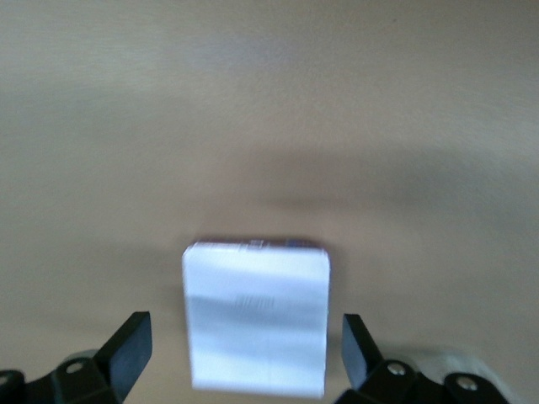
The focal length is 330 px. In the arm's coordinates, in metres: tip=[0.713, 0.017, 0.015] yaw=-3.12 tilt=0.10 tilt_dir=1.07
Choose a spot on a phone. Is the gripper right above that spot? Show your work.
Phone: at (257, 294)
Spot straight below the gripper: (251, 313)
Gap right in the image ≈ 0.003 m
Gap up in the image ≈ 0.012 m
Image right, in the arm's axes = (cos(yaw), sin(yaw)) = (cos(-3.12), sin(-3.12)) = (-1.000, -0.022)
Image up, in the arm's axes = (-sin(yaw), cos(yaw)) = (0.022, -1.000)
Move = gap right × image right + gap up × image up = 0.003 × (-1.000, -0.022) + 0.012 × (0.022, -1.000) = (-0.003, -0.012) m
Goal = tip + move = (0.713, 0.017) + (-0.003, -0.012) = (0.710, 0.005) m
Distance to move = √((-0.003)² + (-0.012)²) = 0.012 m
Lined up (within 0.02 m)? 0.012 < 0.02, so yes
